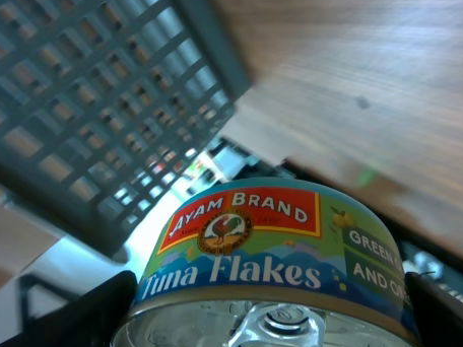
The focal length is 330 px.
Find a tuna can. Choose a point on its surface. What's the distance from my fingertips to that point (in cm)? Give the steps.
Where the fingertips would meet: pixel (268, 287), depth: about 9.5 cm
Tuna can: pixel (273, 274), depth: about 6.7 cm
Forward = object depth - fingertip depth = 6.7 - 9.5 = -2.8 cm
Right of the fingertips: about 0.1 cm
Down from the fingertips: about -1.3 cm
Total distance = sqrt(forward^2 + right^2 + down^2) = sqrt((-2.8)^2 + 0.1^2 + (-1.3)^2) = 3.1 cm
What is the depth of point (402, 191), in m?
0.35
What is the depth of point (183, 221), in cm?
8.6
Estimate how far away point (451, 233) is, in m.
0.34
